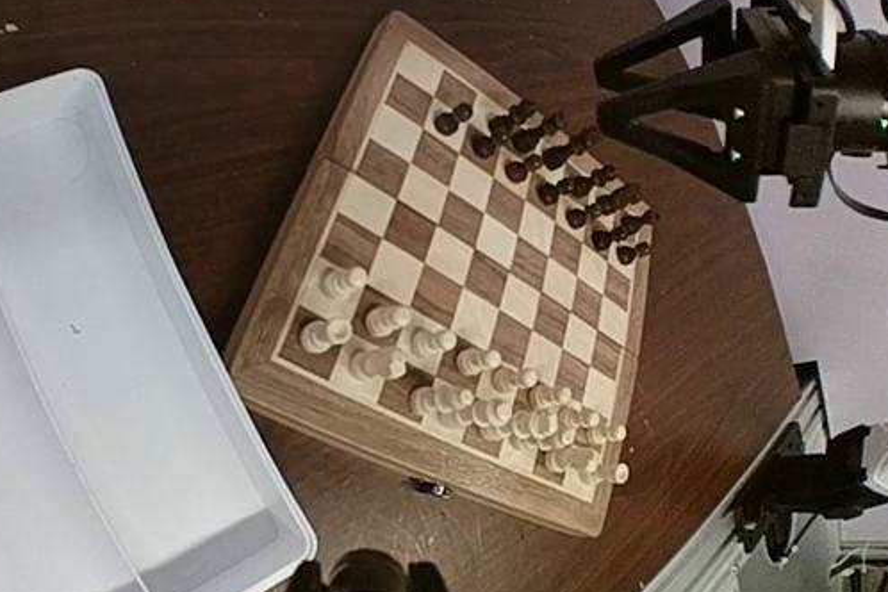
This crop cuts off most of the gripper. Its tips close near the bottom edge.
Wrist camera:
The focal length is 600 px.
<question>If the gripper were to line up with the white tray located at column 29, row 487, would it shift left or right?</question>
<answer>left</answer>
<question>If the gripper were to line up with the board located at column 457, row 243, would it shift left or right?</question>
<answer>right</answer>
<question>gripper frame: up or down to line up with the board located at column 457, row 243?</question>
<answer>down</answer>
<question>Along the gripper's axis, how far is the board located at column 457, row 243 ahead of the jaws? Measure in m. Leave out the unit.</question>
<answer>0.286</answer>
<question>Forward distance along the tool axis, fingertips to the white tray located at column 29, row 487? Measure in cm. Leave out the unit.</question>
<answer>11.9</answer>
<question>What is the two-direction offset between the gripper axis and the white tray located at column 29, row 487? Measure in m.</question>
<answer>0.161 to the left, then 0.107 down</answer>
